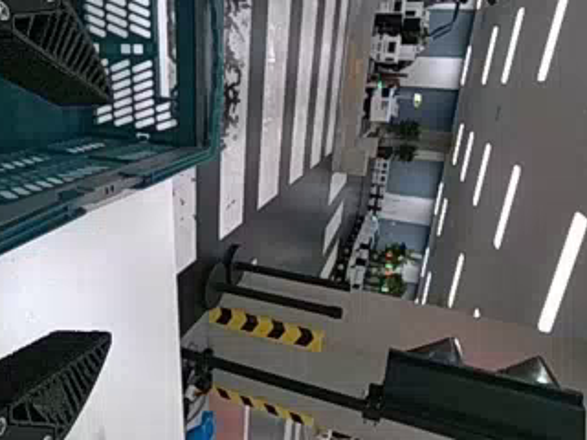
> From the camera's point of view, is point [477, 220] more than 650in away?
No.
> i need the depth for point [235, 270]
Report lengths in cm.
Maybe 304.2cm.
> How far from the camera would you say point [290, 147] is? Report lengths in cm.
Maybe 405.4cm.
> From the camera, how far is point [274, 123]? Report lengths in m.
It's about 3.411m away.
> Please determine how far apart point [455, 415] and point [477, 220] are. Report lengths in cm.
About 682.9cm.
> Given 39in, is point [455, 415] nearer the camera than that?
No.
